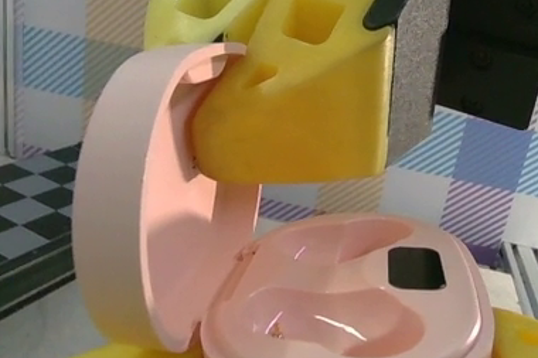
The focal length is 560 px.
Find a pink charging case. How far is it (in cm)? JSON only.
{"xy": [343, 327], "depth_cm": 7.3}
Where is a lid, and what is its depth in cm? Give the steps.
Pixel: (160, 232)
Edges: (153, 346), (180, 46)
Apparent size = √((180 − 153)² + (346 − 46)²) = 301 px
Physical size ≈ 4.0 cm
Depth = focal length × physical size / apparent size = 560 × 4.0 / 301 = 7.4 cm
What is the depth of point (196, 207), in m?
0.093
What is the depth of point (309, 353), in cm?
6.3
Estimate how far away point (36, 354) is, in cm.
43.3
